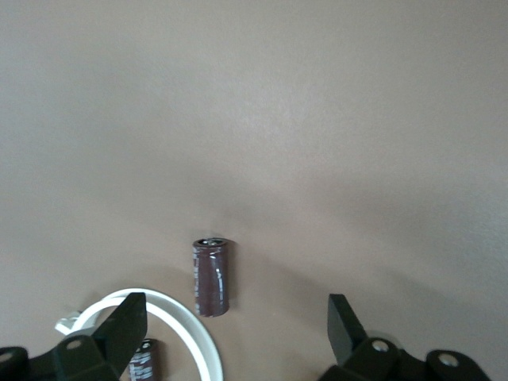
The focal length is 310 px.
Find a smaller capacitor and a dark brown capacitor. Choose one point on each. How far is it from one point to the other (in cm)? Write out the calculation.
Smaller capacitor: pixel (141, 361), depth ≈ 28.5 cm
Dark brown capacitor: pixel (211, 277), depth ≈ 25.6 cm
Offset across the image ≈ 11.2 cm
Depth offset = 28.5 - 25.6 = 2.9 cm
Total distance = √(offset across the image² + depth offset²) = √(11.2² + 2.9²) = 11.6 cm
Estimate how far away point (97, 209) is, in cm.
31.1
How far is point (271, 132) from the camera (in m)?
0.253
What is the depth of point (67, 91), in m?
0.305
